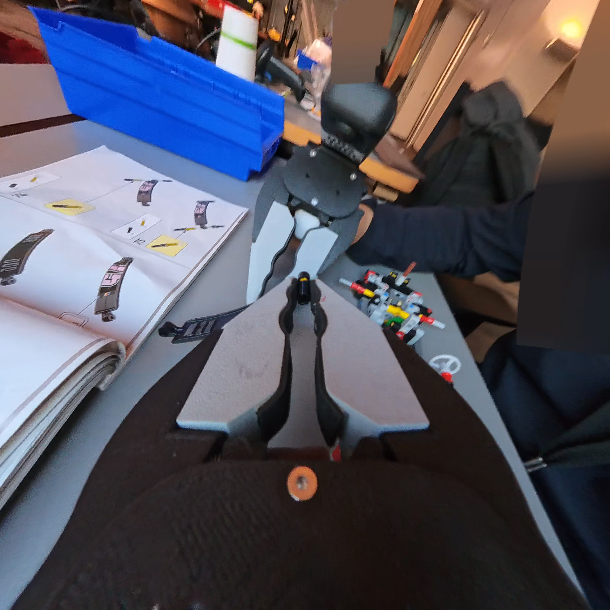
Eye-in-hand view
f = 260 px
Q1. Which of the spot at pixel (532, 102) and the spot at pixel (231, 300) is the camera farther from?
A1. spot at pixel (532, 102)

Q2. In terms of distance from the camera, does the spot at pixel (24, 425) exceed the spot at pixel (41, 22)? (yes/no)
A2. No

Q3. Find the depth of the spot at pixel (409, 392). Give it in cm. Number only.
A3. 7.2

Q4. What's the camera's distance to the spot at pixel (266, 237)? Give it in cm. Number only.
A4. 22.0

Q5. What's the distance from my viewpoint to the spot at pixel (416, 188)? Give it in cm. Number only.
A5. 110.1

